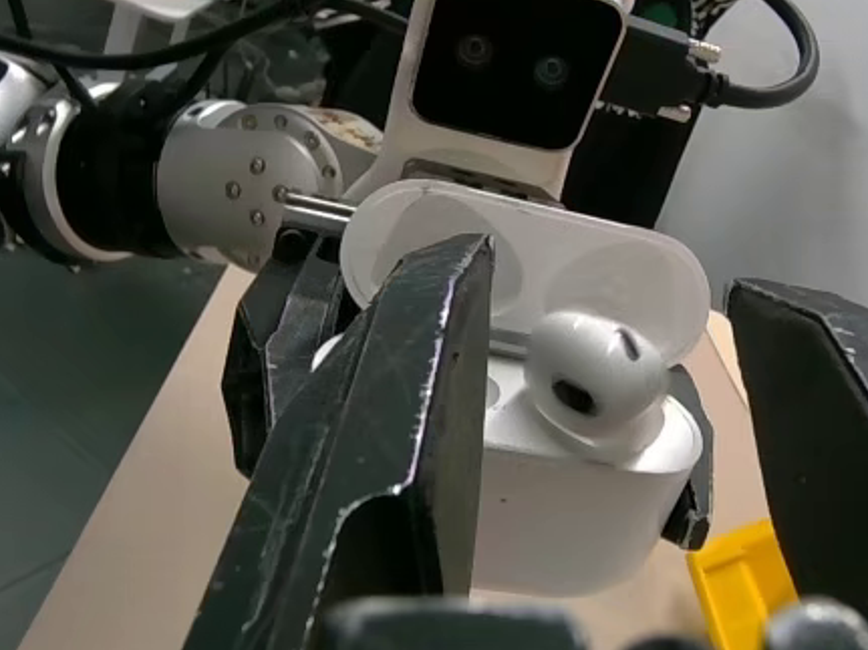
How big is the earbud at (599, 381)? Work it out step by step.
True span ≈ 2.0 cm
Opposite edges: (526, 369), (665, 393)
Span in the image = √((665 − 526)² + (393 − 369)²) = 141 px
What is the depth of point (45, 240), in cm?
29.0
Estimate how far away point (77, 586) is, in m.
0.263
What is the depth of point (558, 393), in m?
0.104
